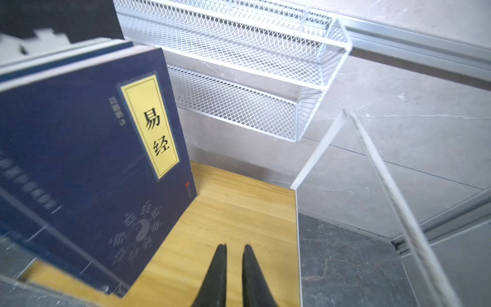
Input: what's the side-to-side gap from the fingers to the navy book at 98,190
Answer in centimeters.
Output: Left: 9.9 centimeters
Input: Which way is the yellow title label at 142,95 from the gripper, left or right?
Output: Left
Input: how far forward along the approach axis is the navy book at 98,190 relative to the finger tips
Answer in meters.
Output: 0.042 meters
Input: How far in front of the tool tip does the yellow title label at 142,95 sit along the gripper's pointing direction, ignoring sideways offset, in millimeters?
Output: 82 millimeters
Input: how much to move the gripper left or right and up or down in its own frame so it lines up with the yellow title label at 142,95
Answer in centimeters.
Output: Left: 7.2 centimeters; up: 6.5 centimeters
